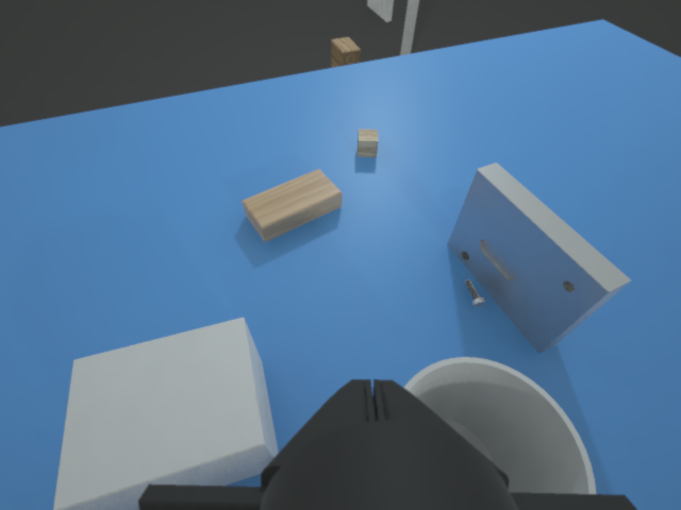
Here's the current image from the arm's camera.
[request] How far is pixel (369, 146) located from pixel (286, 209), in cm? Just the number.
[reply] 15.3
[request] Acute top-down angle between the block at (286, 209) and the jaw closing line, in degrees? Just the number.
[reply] 35
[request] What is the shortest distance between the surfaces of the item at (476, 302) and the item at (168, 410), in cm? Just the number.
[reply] 19.6
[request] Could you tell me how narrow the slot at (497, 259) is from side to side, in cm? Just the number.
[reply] 1.5
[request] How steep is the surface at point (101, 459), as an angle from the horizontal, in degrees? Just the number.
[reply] 0
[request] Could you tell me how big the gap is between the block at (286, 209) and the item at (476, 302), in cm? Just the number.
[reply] 15.8
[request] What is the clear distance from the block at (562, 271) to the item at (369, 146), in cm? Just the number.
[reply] 16.0
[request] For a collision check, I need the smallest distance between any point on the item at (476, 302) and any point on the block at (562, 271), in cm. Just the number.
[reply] 1.0
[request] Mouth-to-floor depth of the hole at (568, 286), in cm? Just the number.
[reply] 0.6
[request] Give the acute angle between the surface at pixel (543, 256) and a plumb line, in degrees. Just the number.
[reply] 0
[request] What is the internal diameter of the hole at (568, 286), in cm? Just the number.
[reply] 0.9
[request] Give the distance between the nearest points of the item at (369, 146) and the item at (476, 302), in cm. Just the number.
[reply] 20.9
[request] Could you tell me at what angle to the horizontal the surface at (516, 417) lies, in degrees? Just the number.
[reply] 87
